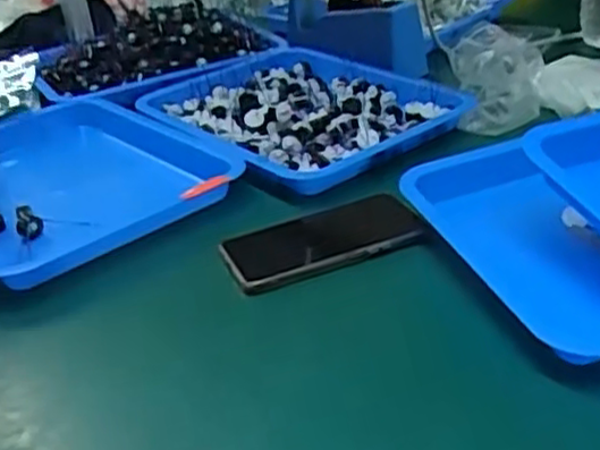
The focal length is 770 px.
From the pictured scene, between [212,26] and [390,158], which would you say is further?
[212,26]

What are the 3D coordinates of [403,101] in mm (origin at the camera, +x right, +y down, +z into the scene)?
(114, -136, 843)

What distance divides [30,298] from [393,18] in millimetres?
572

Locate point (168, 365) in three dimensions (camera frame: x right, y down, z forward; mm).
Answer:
(-91, 98, 536)

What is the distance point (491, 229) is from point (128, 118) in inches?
18.19

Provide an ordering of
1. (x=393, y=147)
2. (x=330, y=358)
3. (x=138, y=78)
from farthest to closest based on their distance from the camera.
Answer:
(x=138, y=78) > (x=393, y=147) > (x=330, y=358)

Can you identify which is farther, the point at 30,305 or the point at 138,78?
the point at 138,78

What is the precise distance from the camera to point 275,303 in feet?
1.944

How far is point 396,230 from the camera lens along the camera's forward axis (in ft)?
2.065

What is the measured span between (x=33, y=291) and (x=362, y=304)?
0.897ft

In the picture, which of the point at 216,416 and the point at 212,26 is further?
the point at 212,26

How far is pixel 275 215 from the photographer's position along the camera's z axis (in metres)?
0.690

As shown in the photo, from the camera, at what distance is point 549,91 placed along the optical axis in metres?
0.832

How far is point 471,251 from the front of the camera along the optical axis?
0.624 metres

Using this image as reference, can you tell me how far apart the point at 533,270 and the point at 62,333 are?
0.369 metres

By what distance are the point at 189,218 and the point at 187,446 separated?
286mm

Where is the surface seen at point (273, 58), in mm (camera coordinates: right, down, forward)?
(-33, -213, 984)

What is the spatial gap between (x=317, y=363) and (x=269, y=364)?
34 mm

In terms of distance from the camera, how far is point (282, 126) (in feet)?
2.641

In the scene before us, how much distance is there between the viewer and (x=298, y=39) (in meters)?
1.099

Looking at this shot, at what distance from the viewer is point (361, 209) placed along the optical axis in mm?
673

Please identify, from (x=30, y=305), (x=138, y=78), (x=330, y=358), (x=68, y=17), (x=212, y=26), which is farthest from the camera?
(x=68, y=17)

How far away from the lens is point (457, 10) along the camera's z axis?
1.115 metres
